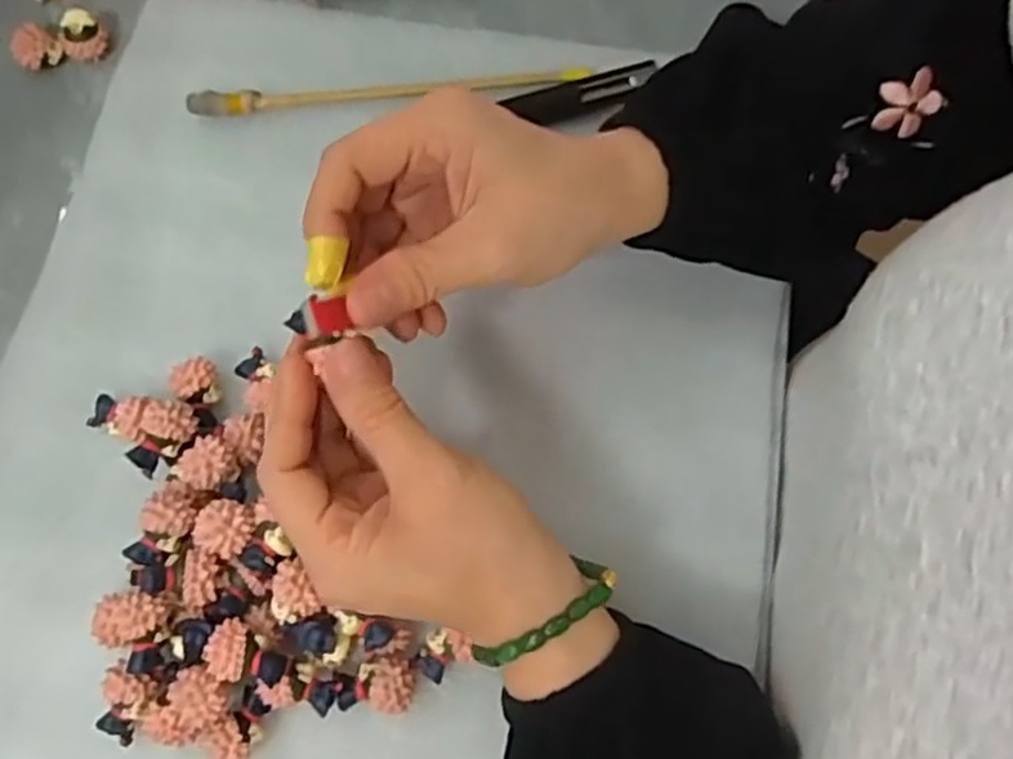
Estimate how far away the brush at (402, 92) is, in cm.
37.5
